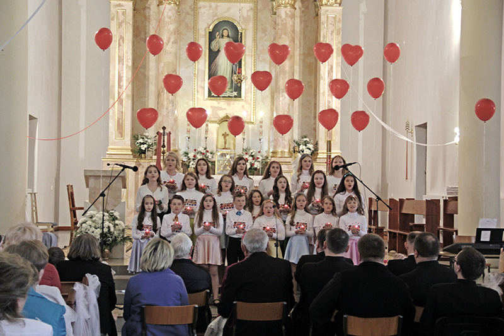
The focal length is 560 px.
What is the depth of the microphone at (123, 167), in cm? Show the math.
Edges: (106, 164), (138, 169)
Actual size across the view ≈ 40.1 cm
Size in the image = sqrt((138 - 106)^2 + (169 - 164)^2) = 32 px
Depth = focal length * actual size / size in the image = 560 * 40.1 / 32 = 701.8 cm
